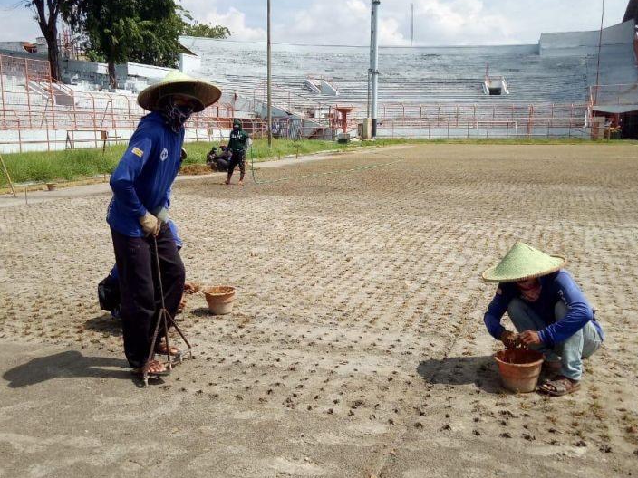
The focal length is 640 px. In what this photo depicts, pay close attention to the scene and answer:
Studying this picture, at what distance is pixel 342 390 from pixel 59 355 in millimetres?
2162

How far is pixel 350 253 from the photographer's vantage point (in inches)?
320

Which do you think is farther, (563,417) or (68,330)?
(68,330)

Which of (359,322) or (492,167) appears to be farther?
(492,167)

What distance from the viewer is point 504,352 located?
13.5ft

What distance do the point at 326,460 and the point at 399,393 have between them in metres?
0.93

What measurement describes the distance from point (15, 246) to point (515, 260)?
706 cm

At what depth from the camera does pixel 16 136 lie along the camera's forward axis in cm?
2419

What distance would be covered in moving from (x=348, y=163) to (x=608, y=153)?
1450cm

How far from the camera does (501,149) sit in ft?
121

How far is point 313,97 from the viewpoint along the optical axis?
187ft

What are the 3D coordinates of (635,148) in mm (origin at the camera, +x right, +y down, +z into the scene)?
(18267, -5252, 37039)

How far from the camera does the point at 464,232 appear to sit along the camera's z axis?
9504 millimetres

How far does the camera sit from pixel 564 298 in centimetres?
401

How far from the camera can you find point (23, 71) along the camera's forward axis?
27188 millimetres

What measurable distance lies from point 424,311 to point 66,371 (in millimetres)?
2998

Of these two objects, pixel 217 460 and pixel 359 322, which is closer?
pixel 217 460

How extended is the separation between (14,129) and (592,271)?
22.8m

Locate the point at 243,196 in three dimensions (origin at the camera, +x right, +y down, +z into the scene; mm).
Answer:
(-1707, -949, 14289)

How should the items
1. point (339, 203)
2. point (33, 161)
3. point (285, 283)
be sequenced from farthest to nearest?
point (33, 161) > point (339, 203) > point (285, 283)

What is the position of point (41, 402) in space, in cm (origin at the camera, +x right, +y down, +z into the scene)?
(-171, 101, 387)

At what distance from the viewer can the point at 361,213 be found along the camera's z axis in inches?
452

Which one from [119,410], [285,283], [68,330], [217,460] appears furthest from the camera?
[285,283]
